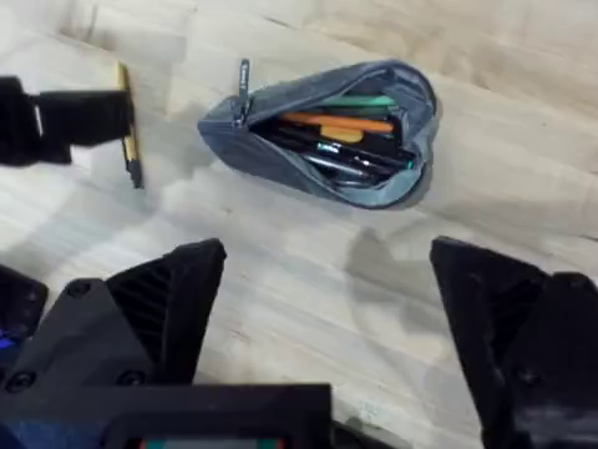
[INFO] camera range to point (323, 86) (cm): 39.9
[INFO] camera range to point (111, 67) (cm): 53.7
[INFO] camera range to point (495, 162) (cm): 44.2
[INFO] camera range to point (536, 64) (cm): 43.0
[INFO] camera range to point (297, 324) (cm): 49.7
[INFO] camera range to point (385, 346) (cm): 47.5
